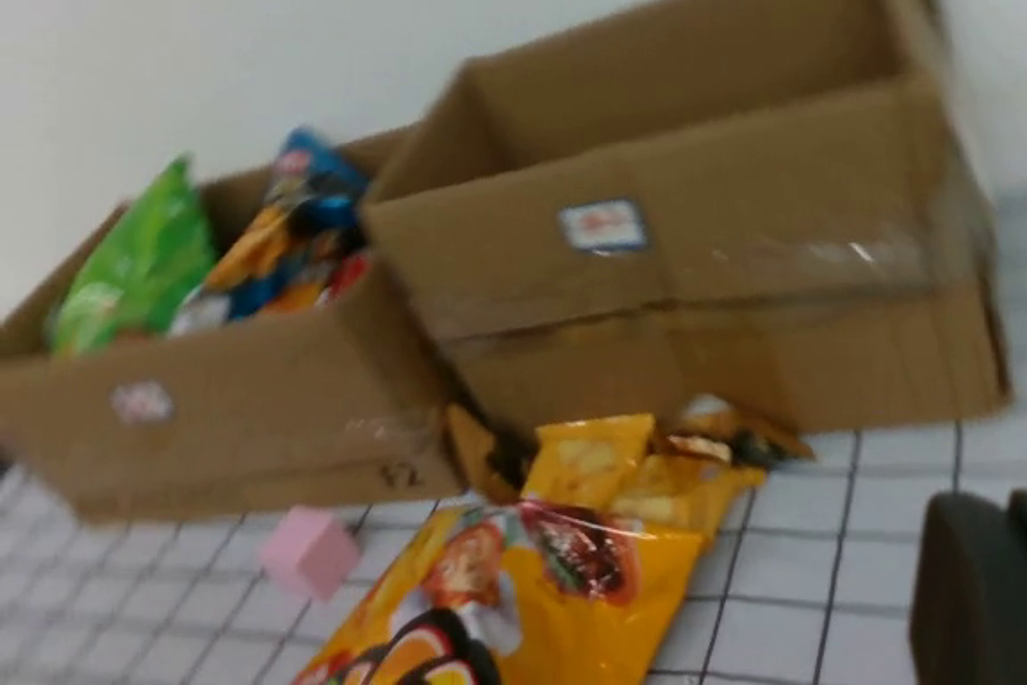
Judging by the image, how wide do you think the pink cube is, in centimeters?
4.6 centimetres
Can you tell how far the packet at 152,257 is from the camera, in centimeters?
69.9 centimetres
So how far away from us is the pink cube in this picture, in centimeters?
57.3 centimetres
